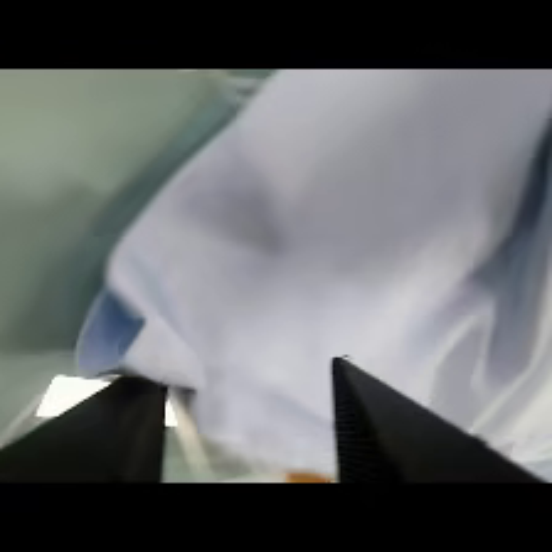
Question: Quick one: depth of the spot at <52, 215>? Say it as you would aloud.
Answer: Fifteen centimetres.

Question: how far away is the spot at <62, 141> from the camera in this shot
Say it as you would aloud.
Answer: Fourteen centimetres.

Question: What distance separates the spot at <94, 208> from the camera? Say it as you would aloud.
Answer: Fifteen centimetres.

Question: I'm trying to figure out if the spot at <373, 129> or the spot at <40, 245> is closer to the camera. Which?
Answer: The spot at <40, 245>.

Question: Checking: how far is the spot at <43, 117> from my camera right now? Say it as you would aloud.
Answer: Thirteen centimetres.

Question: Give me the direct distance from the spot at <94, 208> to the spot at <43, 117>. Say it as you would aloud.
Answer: Three centimetres.

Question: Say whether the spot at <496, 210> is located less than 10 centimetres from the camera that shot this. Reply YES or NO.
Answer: NO.

